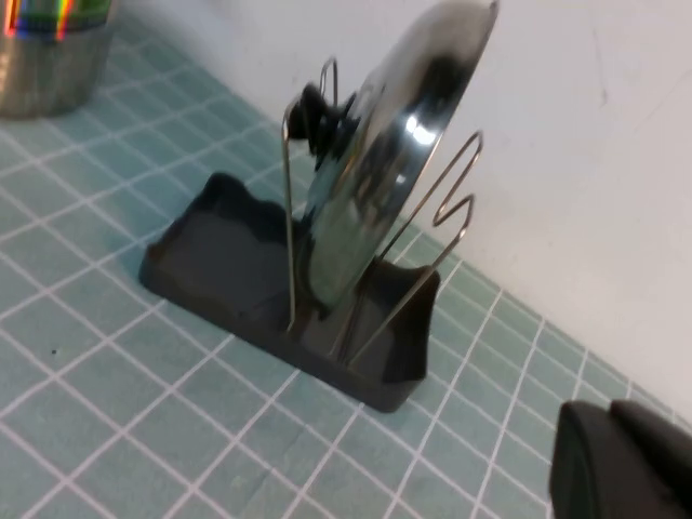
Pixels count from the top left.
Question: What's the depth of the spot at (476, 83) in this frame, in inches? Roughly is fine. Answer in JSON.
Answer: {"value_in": 23}

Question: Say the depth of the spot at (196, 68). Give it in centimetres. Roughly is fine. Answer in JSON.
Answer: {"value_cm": 67}

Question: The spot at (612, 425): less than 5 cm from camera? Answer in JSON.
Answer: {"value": false}

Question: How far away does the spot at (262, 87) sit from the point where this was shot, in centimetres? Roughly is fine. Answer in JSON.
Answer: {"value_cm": 69}

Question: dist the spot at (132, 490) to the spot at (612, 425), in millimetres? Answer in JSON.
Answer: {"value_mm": 288}

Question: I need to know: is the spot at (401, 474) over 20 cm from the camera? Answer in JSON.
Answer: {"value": true}

